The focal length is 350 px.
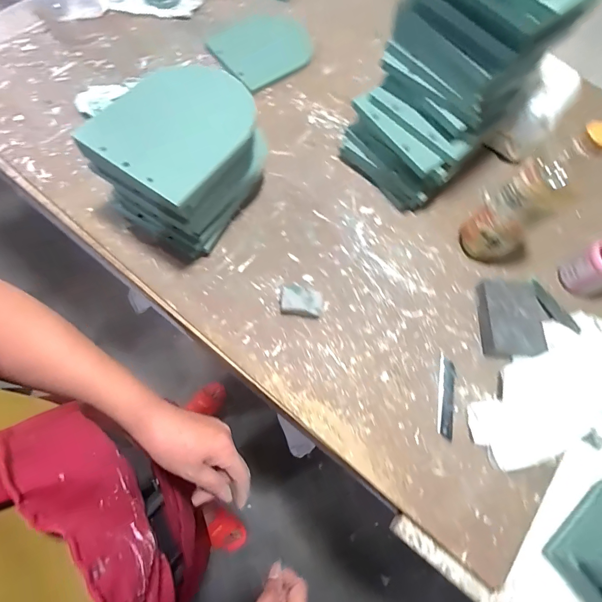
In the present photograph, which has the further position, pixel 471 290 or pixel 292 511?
pixel 292 511

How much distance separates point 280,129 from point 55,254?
120.1cm

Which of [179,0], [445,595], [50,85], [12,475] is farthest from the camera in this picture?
[445,595]

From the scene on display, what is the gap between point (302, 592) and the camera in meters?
0.366

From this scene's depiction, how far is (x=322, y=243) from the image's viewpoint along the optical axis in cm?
50.7

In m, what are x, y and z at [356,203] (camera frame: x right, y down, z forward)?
(0.086, -0.151, 0.537)

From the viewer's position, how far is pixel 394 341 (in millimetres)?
463

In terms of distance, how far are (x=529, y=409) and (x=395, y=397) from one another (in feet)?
0.539

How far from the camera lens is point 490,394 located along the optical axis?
44.6 centimetres

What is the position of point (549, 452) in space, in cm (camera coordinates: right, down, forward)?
(29.1, 17.7, 40.6)

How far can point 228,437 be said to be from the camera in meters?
0.368

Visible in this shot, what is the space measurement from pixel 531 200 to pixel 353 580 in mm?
1260

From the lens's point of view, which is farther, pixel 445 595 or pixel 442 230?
pixel 445 595

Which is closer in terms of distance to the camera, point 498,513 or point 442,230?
point 498,513

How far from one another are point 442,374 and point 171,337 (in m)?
1.119

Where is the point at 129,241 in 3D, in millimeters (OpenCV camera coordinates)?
(-242, -85, 491)

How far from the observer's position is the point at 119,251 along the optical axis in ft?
1.588

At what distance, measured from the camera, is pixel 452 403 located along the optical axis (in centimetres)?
44.1

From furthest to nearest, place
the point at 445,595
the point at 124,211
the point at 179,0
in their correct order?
the point at 445,595
the point at 179,0
the point at 124,211

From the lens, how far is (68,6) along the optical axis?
25.36 inches

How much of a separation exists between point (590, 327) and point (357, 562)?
1.083 metres

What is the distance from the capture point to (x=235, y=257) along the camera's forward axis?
19.29 inches

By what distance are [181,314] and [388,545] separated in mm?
1129
